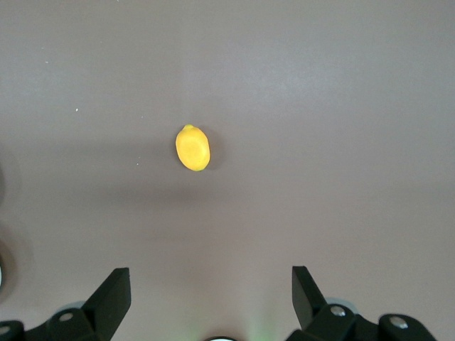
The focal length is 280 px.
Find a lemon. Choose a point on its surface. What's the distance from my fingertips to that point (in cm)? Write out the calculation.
Where the fingertips would meet: pixel (211, 271), depth ≈ 16.4 cm
Lemon: pixel (192, 141), depth ≈ 50.7 cm
Ahead = object depth − fingertip depth = 50.7 − 16.4 = 34.3 cm
Right of the fingertips ≈ -5.7 cm
Down from the fingertips ≈ -11.5 cm
Straight-line distance = √(ahead² + right² + down²) = √(34.3² + (-5.7)² + (-11.5)²) = 36.6 cm
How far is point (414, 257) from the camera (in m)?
0.614
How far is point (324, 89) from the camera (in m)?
0.534
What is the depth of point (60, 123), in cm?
55.4
